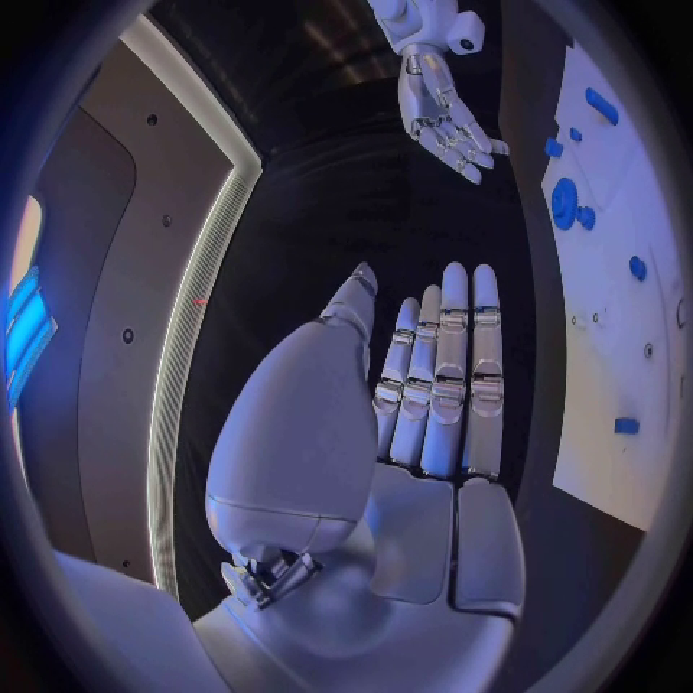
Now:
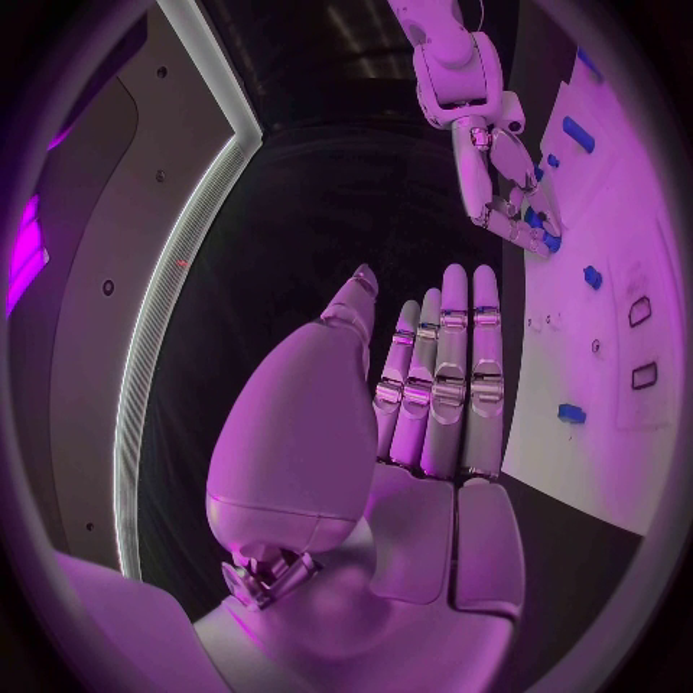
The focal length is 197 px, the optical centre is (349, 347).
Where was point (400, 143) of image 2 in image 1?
[400, 141]
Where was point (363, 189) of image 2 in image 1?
[369, 197]
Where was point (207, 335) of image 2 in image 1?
[229, 370]
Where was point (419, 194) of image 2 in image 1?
[427, 190]
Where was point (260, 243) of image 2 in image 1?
[273, 270]
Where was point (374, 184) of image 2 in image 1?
[380, 188]
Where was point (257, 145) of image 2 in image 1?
[258, 173]
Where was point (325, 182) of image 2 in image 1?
[330, 197]
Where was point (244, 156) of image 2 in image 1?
[247, 186]
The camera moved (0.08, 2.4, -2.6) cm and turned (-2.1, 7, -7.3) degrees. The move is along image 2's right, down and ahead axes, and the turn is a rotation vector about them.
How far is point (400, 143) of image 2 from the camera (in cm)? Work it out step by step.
Same point in image 1: (400, 141)
Lens distortion: too large to triangulate
Depth ~ 78.4 cm
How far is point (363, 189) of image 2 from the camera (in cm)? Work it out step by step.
Same point in image 1: (369, 197)
Lens distortion: too large to triangulate
Depth ~ 74.6 cm
